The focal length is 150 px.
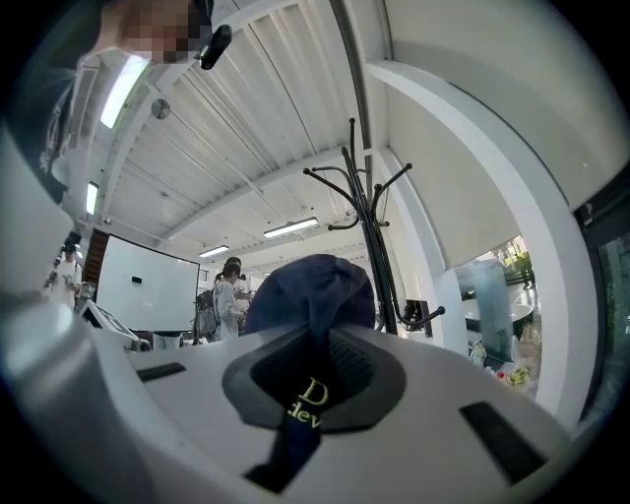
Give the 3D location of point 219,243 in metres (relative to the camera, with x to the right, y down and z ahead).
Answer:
(-2.840, -0.164, 3.909)

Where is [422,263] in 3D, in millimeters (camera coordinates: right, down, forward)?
(854, 113, 1043)

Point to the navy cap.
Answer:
[313, 285]

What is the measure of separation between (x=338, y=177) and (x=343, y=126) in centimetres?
85.8

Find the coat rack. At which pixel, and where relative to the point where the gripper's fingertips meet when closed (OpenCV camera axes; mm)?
[366, 226], offset (164, -123, 341)

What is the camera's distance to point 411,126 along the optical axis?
0.793 metres

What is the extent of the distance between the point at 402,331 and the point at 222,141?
337.2 cm

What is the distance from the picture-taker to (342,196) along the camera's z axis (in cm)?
274.8

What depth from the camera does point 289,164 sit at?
194.7cm

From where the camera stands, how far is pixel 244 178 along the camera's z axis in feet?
5.878

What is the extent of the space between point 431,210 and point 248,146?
6.894 feet

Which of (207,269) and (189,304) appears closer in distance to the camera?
(189,304)

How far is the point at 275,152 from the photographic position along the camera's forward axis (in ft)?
5.681

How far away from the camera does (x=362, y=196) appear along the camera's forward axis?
0.470 meters

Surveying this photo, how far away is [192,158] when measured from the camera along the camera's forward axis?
4.882 ft

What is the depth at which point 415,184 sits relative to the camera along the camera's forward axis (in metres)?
1.090

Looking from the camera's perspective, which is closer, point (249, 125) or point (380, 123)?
point (380, 123)

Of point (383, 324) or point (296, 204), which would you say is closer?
point (383, 324)

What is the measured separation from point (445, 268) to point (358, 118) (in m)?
1.601
